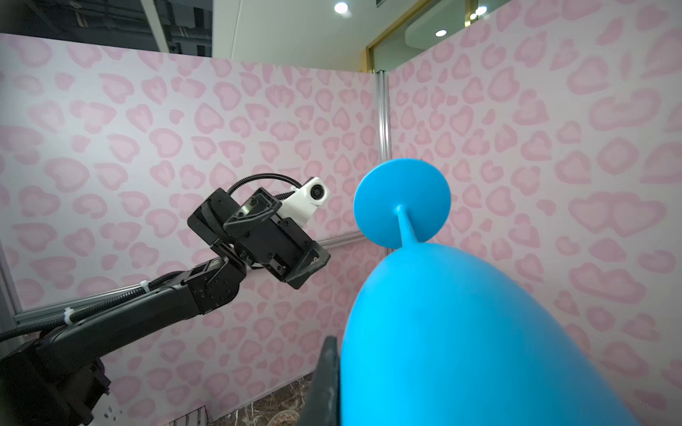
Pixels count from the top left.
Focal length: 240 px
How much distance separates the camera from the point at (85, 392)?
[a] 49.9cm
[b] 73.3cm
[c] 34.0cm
[c]
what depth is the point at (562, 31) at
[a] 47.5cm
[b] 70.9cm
[a]
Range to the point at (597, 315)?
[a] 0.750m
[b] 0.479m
[b]
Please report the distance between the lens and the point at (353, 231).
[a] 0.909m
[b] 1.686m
[a]
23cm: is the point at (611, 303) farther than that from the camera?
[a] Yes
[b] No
[a]
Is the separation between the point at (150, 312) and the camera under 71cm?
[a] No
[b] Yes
[b]
